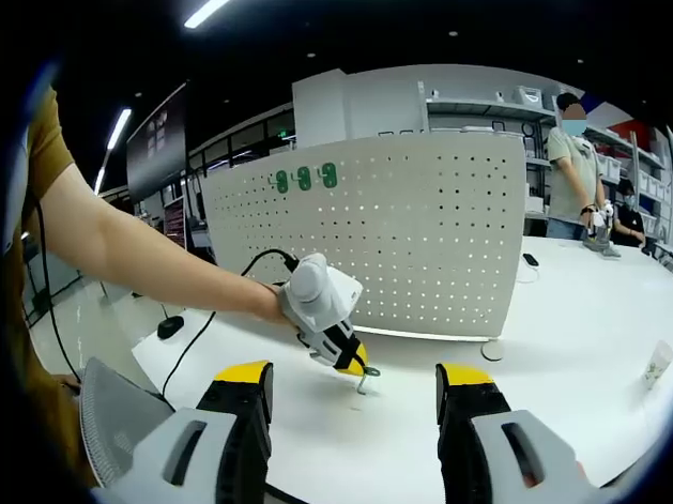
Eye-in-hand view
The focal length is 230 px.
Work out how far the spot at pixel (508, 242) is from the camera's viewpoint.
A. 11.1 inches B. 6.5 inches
A
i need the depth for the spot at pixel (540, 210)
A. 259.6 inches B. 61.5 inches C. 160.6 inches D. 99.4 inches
B
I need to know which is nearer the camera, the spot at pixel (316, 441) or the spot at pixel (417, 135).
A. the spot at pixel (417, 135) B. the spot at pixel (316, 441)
B
